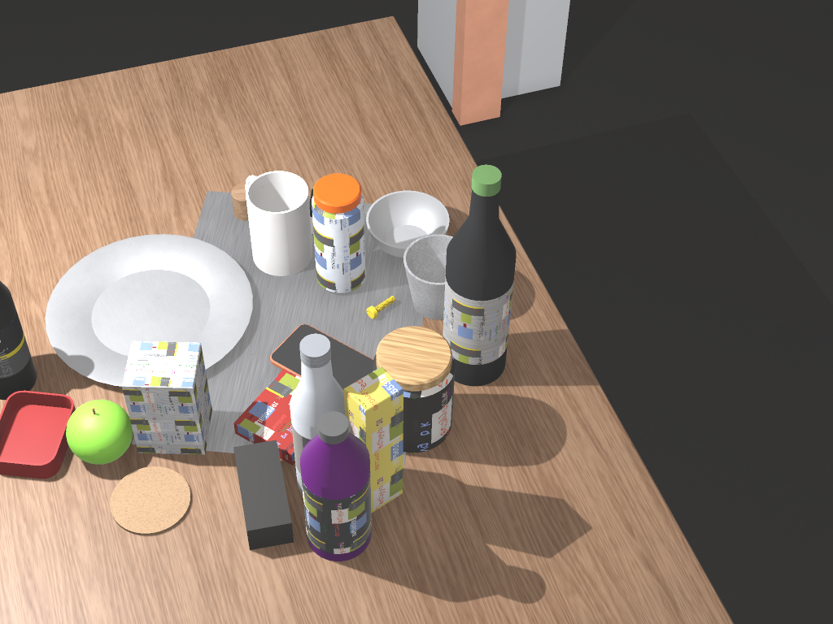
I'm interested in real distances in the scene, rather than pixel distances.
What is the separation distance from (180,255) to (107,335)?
0.149 meters

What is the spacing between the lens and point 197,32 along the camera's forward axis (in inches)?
135.66

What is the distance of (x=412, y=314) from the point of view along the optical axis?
5.328 feet

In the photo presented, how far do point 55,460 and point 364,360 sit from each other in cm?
36.8

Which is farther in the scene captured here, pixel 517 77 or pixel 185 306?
pixel 517 77

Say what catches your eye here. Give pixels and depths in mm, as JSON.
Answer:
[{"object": "coaster", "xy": [150, 500], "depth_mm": 1435}, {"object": "tray", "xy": [34, 434], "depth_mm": 1494}]

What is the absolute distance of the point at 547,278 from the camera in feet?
9.450

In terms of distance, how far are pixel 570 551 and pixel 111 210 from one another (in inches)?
30.02

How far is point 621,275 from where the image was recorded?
2.888m

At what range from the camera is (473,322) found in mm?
1466

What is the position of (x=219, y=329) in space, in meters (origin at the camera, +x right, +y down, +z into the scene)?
(-0.237, 0.021, 1.591)

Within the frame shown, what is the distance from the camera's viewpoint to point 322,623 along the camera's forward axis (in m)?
1.345

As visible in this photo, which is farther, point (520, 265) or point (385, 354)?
point (520, 265)

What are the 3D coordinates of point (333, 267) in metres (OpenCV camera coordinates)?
(-0.100, -0.054, 1.605)

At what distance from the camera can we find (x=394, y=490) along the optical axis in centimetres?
143.4

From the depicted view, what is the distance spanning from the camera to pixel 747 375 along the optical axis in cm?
270.6

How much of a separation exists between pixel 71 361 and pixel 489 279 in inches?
20.04

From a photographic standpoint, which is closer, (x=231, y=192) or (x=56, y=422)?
(x=56, y=422)
